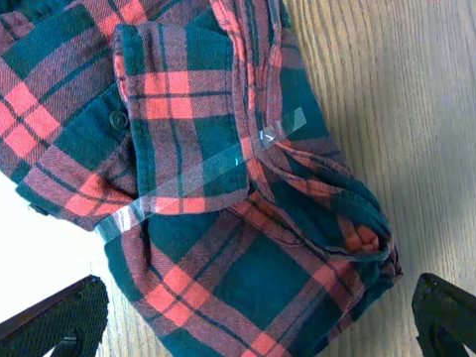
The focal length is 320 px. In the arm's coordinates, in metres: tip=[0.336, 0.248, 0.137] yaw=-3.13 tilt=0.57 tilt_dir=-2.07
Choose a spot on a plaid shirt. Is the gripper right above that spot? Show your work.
Plaid shirt: pixel (222, 199)
Going straight down, the gripper lands at: (201, 242)
Offset right in the picture ≈ 0.012 m
Offset up in the picture ≈ 0.025 m
Picture right, in the arm's axes = (cos(yaw), sin(yaw)) = (cos(-3.13), sin(-3.13)) = (-1.000, -0.012)
Picture up, in the arm's axes = (-sin(yaw), cos(yaw)) = (0.012, -1.000)
Move = offset right × picture right + offset up × picture up = 0.012 × (-1.000, -0.012) + 0.025 × (0.012, -1.000) = (-0.012, -0.025) m
Target = tip + move = (0.336, 0.248) + (-0.012, -0.025) = (0.324, 0.223) m
Length of the move = √((-0.012)² + (-0.025)²) = 0.028 m
Lined up (within 0.02 m)? 0.028 ≥ 0.02, so no
